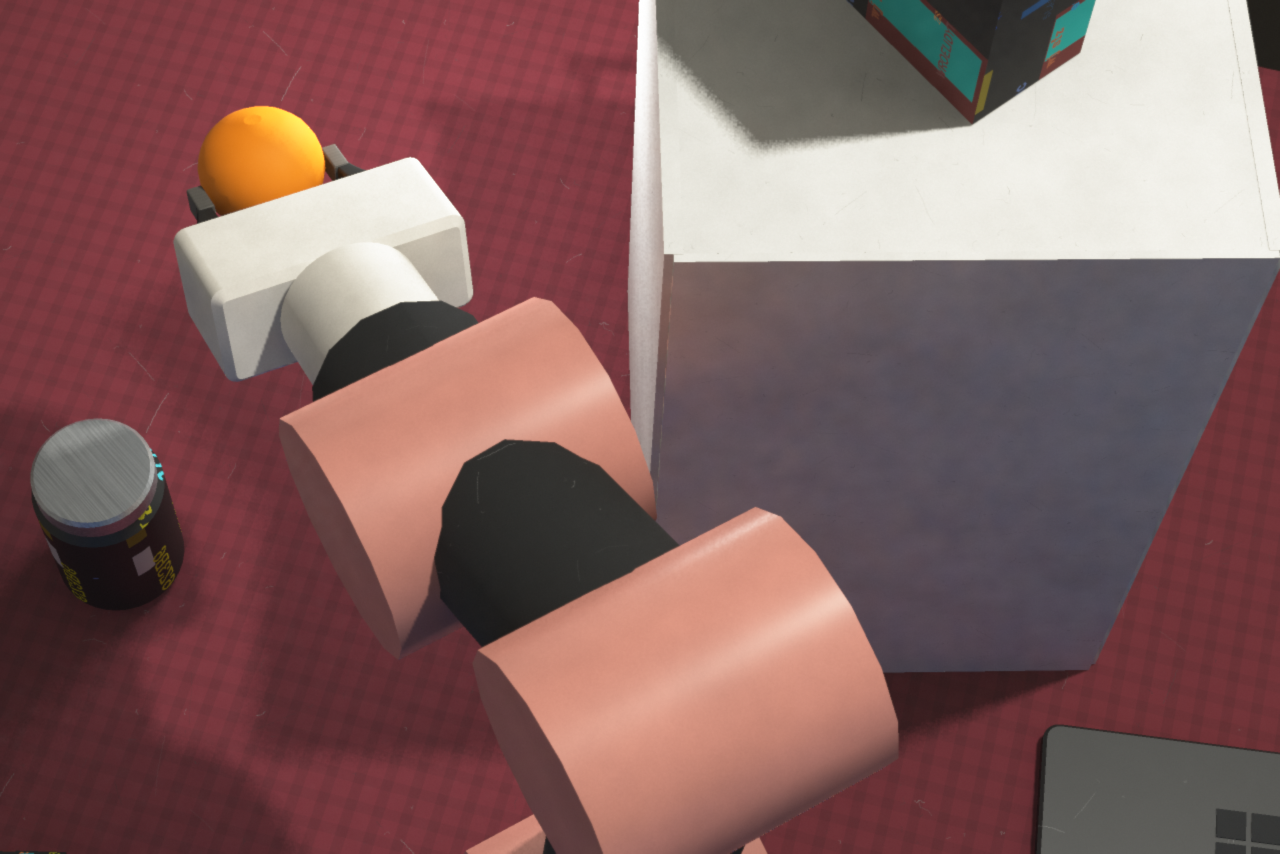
### Tell me the distance between the camera and the spot at x=1109, y=735. In m, please. Just the number.
1.4

### whether the spot at x=699, y=518 is farther from the viewer than the spot at x=91, y=359
No.

### At what distance from the camera does the jar seen at x=107, y=514 appear in m? Just the number.
1.3

